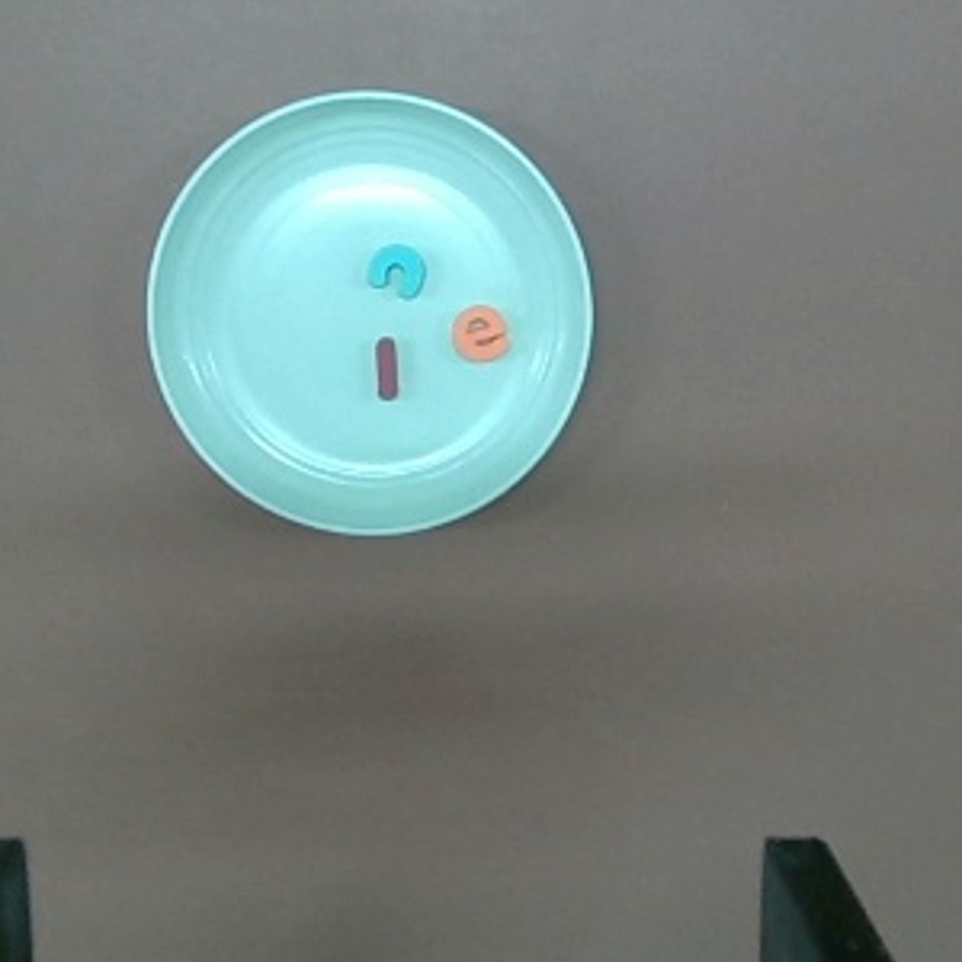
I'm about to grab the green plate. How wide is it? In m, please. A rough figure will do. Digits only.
0.20
